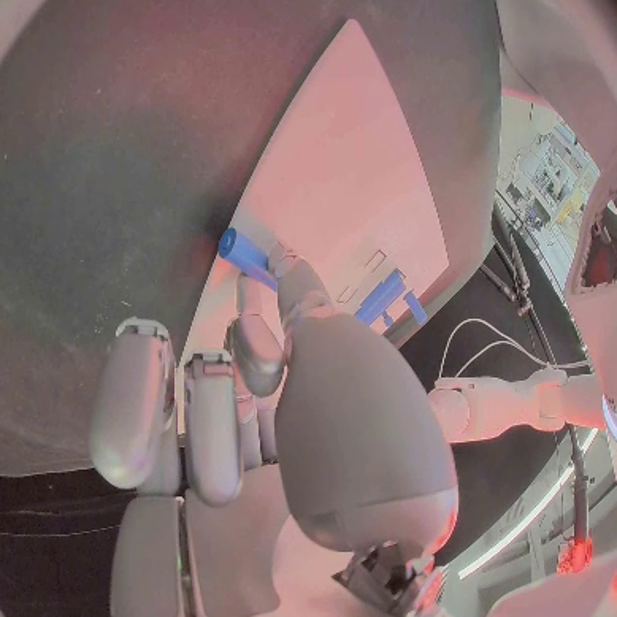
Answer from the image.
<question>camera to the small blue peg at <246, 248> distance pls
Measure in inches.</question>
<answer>4.3</answer>
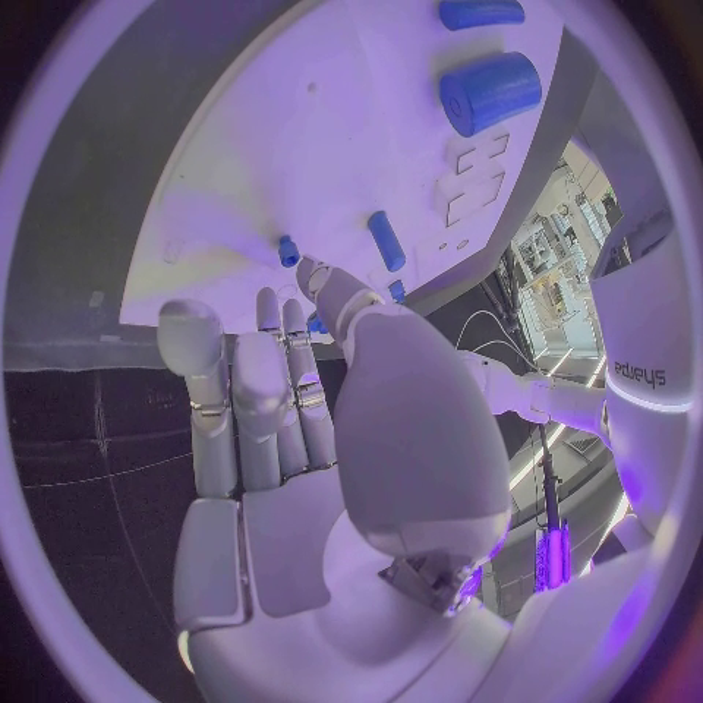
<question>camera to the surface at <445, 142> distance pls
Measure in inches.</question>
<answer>4.2</answer>
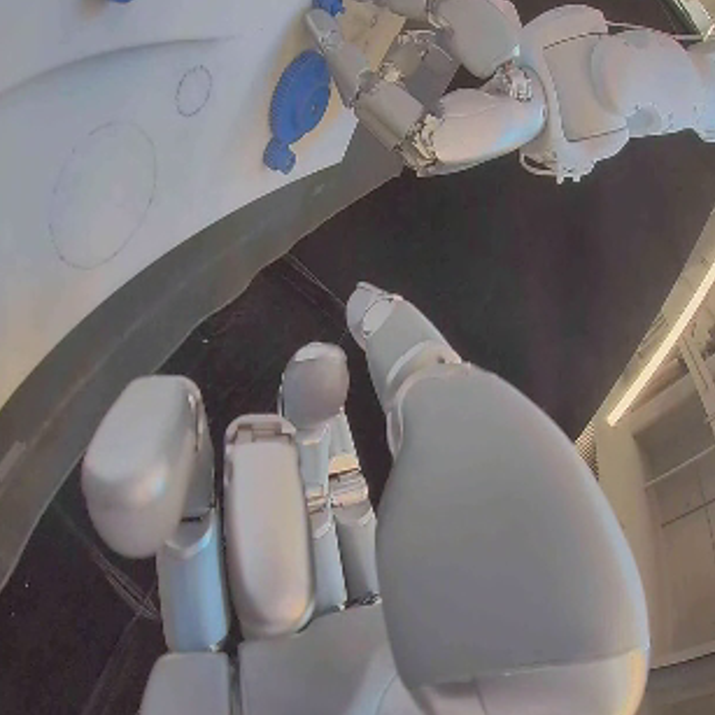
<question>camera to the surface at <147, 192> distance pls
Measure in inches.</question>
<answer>6.2</answer>
